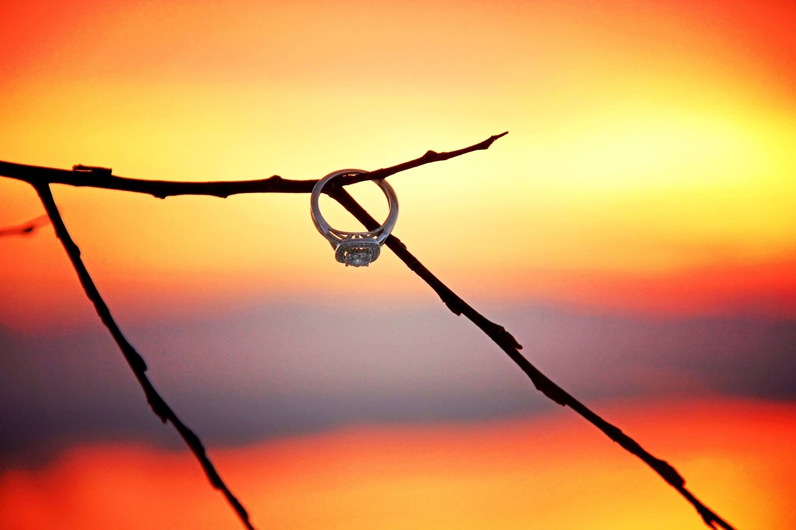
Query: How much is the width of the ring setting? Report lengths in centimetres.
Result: 2.0
